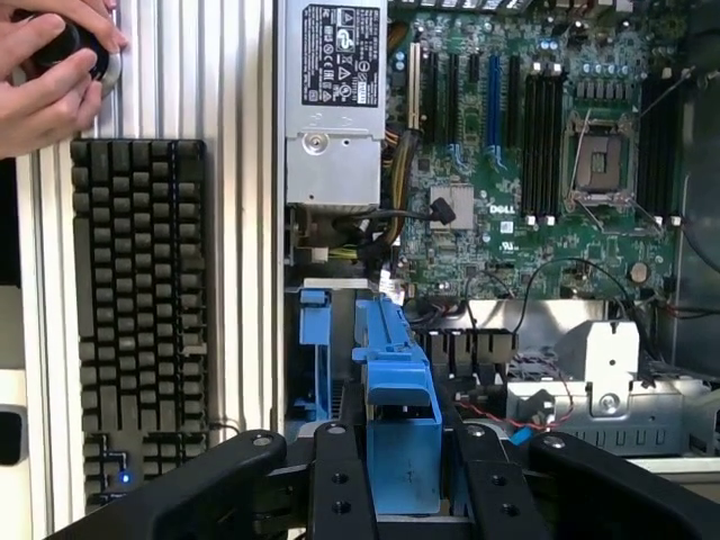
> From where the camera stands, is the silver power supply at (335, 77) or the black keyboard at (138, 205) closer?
the silver power supply
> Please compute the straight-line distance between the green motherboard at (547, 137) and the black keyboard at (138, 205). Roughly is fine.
409 mm
